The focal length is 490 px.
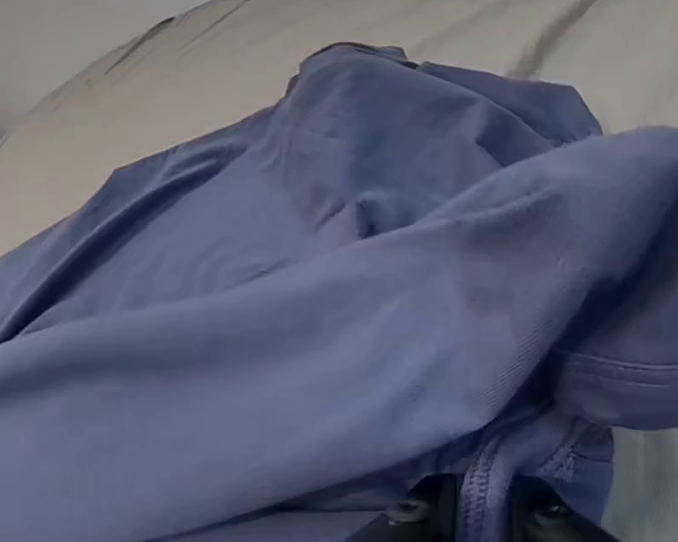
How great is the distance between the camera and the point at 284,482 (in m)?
0.129

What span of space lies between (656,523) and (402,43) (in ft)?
1.237

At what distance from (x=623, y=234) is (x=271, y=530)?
0.130 meters

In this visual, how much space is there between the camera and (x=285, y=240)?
219 mm

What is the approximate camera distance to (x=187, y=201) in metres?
0.304

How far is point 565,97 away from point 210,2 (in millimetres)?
1135

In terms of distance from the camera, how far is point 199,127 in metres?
0.417

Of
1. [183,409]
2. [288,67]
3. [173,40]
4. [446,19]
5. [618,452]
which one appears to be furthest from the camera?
[173,40]

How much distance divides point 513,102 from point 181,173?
0.718ft

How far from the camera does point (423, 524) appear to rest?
0.266 ft

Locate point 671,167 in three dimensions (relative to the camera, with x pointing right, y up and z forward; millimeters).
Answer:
(62, 21, 75)

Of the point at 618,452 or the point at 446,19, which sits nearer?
the point at 618,452

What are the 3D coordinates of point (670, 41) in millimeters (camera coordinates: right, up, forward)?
(200, 152, 235)

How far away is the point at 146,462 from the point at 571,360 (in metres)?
0.145

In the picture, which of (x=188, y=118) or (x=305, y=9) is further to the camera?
(x=305, y=9)

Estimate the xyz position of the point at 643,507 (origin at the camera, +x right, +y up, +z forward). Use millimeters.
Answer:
(74, -62, 97)

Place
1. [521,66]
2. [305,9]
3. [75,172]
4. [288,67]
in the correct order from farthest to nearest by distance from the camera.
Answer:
[305,9] → [75,172] → [288,67] → [521,66]

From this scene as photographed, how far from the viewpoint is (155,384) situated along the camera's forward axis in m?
0.175

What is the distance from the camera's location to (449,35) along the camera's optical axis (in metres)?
0.348

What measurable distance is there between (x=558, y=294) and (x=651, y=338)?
0.88 inches

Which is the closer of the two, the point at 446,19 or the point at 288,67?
the point at 446,19

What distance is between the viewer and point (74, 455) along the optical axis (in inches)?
7.09

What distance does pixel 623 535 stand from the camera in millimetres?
95
